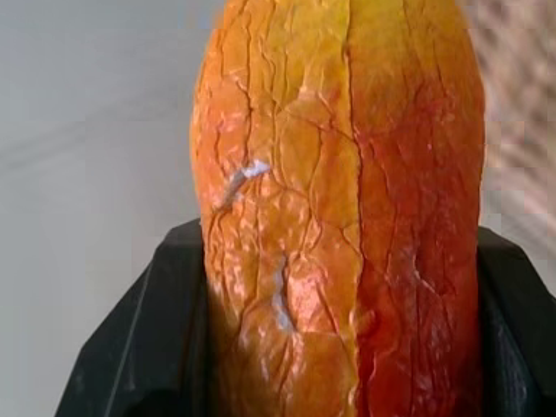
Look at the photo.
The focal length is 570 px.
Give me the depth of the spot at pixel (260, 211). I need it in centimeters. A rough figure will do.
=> approx. 7 centimeters
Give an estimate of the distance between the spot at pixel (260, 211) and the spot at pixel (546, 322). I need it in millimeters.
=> approx. 34 millimeters
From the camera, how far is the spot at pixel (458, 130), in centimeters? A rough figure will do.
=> approx. 7 centimeters
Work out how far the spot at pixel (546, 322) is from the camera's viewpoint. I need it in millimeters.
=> approx. 63 millimeters
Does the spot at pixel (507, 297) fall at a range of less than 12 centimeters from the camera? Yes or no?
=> yes
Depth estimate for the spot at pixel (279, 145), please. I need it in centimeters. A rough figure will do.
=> approx. 7 centimeters
